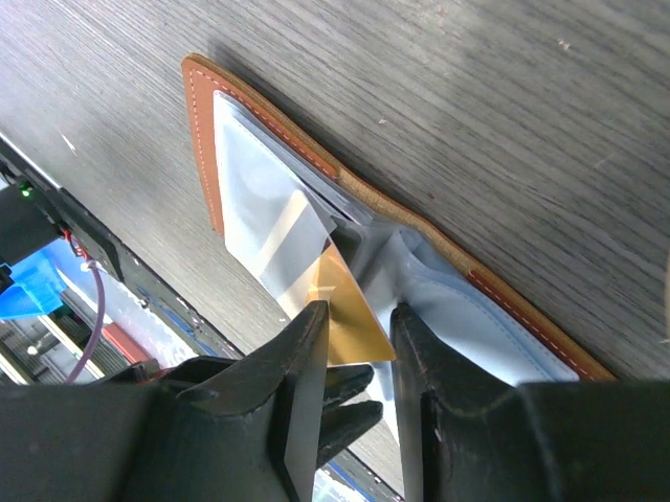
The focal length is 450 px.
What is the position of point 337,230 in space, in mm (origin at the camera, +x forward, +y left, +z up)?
(130, -1, 6)

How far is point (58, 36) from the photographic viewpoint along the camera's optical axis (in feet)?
0.68

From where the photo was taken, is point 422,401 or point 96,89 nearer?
point 422,401

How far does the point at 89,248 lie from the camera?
0.45 metres

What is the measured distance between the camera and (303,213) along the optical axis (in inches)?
5.38

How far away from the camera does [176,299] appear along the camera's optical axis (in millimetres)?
385

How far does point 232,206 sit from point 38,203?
350mm

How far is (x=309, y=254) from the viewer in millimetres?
149

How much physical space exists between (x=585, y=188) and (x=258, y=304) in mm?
199

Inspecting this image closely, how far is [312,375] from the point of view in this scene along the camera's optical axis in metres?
0.10

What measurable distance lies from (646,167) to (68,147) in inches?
13.32

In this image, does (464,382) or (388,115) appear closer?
(464,382)

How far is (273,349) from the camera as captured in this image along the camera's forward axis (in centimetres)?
10.1

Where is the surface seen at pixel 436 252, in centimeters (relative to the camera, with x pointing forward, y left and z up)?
(11.6, -2.6, 0.0)

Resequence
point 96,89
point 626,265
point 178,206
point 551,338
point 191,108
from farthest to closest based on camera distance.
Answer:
1. point 178,206
2. point 96,89
3. point 191,108
4. point 551,338
5. point 626,265

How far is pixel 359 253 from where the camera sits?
0.13 meters

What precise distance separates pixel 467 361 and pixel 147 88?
16.0cm

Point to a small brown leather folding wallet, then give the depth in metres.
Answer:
(198,135), 0.155 metres
